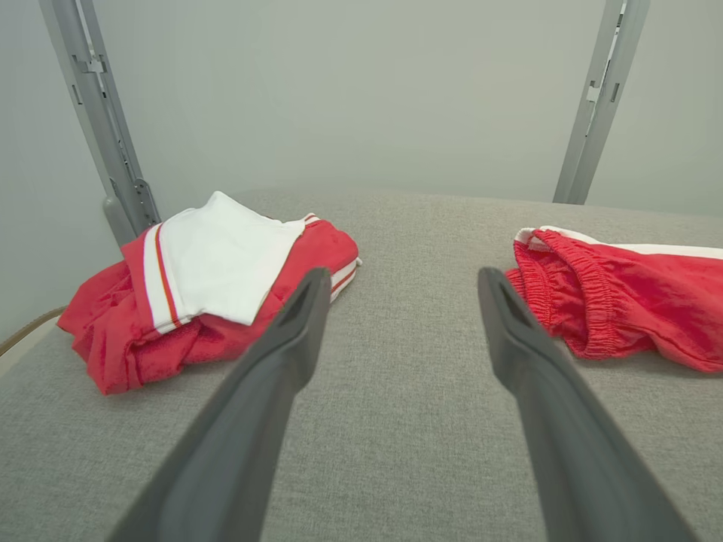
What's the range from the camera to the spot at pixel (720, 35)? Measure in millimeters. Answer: 570 millimeters
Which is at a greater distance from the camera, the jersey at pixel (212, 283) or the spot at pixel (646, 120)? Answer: The spot at pixel (646, 120)
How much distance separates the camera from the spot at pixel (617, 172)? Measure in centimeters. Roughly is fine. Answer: 73 centimeters
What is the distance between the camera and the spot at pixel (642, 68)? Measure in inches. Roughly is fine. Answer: 25 inches
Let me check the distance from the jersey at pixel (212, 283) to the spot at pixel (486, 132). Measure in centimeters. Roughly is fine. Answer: 67 centimeters
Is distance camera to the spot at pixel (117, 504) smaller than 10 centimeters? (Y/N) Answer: N
